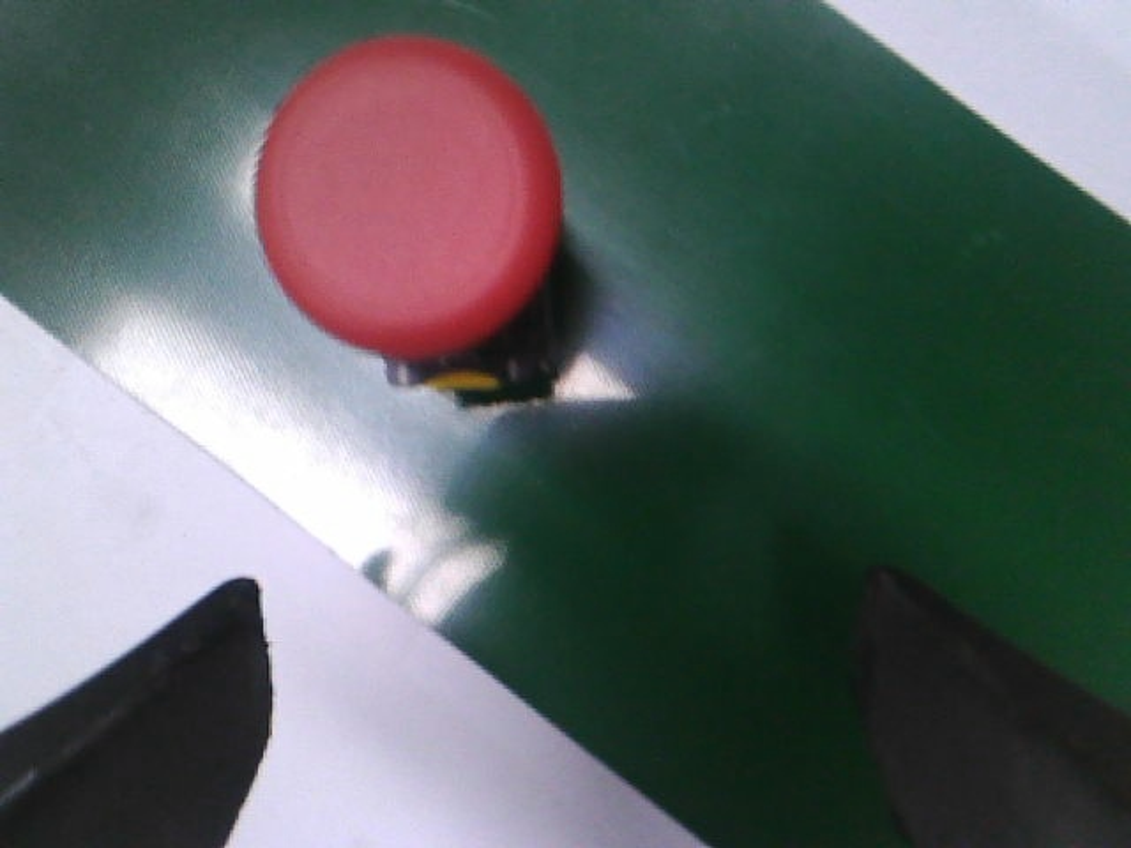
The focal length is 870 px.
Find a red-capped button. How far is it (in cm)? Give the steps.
Pixel: (410, 177)
Edges: (298, 85), (520, 307)
Size in the image = sqrt((520 - 298)**2 + (307 - 85)**2) = 314 px
Physical size ~ 3.5 cm
Distance from the camera = focal length * physical size / size in the image = 870 * 3.5 / 314 = 9.7 cm
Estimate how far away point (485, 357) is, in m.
0.127
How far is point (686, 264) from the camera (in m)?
0.179
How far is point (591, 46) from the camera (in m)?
0.181
